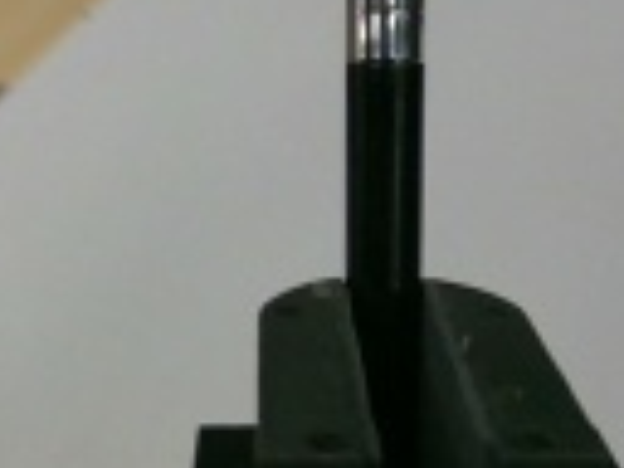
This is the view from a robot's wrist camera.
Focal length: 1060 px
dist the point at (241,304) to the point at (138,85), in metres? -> 0.103 m
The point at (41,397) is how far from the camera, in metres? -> 0.281 m
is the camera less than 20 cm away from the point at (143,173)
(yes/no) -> No
